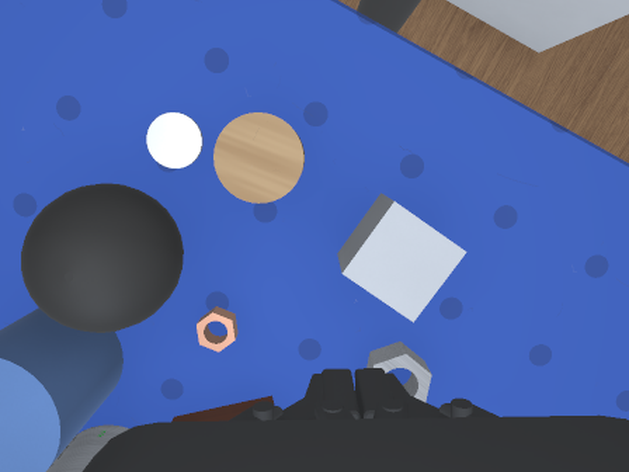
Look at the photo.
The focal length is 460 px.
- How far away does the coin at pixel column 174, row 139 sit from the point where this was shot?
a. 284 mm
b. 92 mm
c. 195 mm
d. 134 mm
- c.
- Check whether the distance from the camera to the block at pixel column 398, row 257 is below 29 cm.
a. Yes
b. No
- a.
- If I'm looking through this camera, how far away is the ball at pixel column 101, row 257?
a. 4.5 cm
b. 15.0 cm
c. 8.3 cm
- b.
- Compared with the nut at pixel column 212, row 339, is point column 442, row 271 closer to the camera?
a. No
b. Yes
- b.
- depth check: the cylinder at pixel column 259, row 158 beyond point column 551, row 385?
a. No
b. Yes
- a.
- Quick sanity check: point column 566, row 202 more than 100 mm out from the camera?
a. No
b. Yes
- b.
